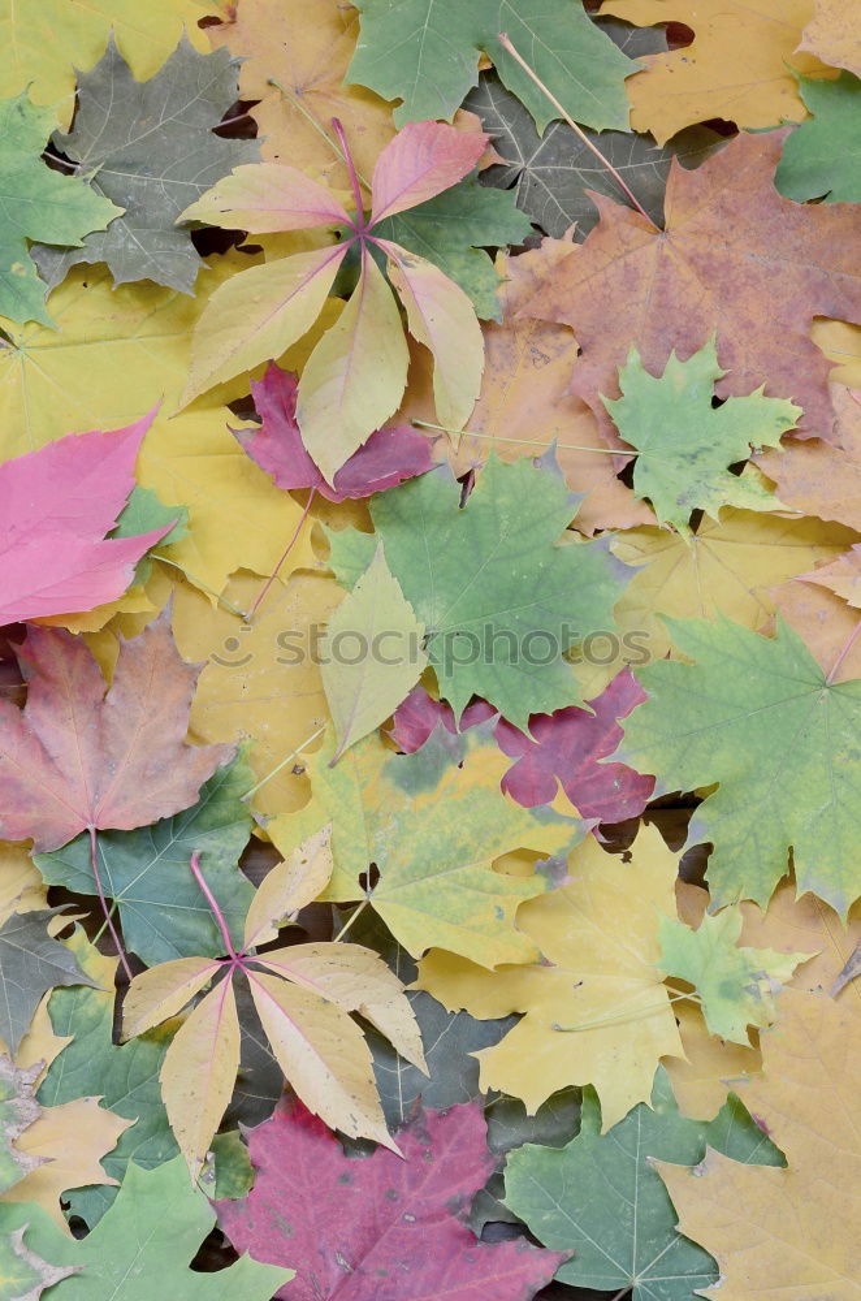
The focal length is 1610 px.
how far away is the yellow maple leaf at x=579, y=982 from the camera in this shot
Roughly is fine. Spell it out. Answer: sixty centimetres
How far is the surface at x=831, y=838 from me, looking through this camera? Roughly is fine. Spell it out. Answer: sixty centimetres
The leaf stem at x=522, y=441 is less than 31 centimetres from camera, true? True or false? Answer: false
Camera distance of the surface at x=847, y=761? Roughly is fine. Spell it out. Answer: sixty centimetres
